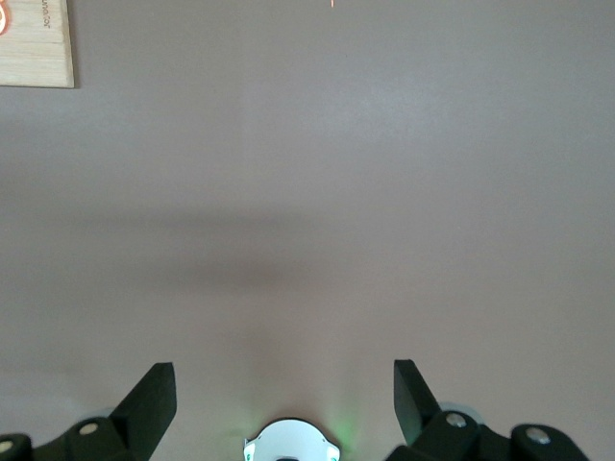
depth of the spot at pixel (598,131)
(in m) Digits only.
0.592

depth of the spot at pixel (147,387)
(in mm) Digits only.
128

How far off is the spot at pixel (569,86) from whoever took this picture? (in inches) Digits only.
22.8

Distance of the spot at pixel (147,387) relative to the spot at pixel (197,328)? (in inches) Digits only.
23.9

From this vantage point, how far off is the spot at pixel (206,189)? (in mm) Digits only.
641

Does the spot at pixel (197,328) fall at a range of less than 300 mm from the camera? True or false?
false

